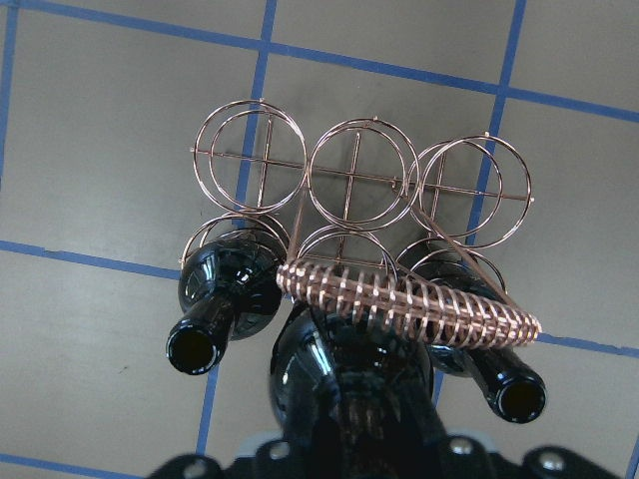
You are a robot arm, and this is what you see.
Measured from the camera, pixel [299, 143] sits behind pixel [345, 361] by 299mm.
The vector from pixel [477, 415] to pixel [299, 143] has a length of 349mm.
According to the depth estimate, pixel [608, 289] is 483mm from the camera.
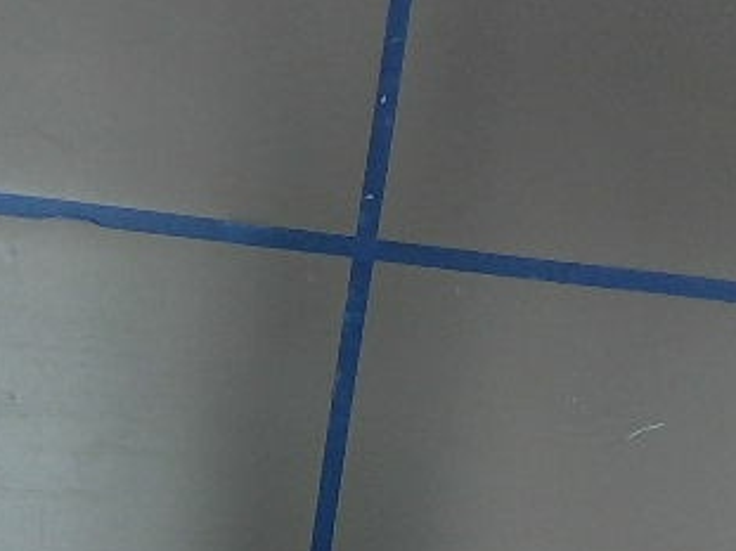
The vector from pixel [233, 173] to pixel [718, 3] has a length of 233mm.
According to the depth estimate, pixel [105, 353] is 487mm from the camera.
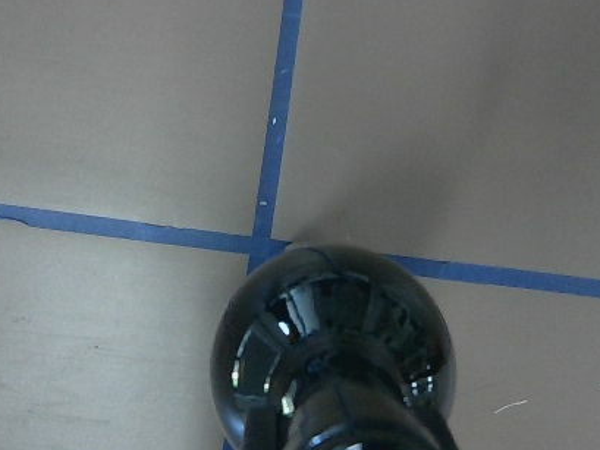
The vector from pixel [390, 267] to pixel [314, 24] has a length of 184mm.
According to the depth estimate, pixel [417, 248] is 363mm from the camera.
